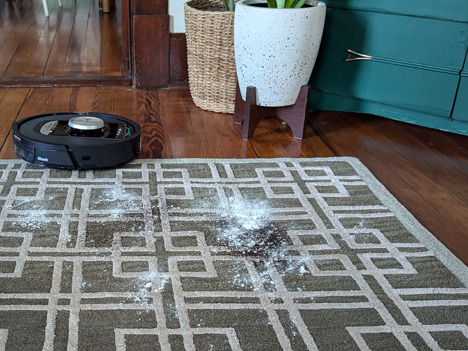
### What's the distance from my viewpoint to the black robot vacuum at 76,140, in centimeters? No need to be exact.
approximately 223 centimeters

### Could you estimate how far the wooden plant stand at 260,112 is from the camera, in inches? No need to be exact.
approximately 99 inches

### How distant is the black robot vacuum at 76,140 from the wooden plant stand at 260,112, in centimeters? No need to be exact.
approximately 62 centimeters

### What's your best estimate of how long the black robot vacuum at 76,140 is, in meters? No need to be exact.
approximately 0.35 meters

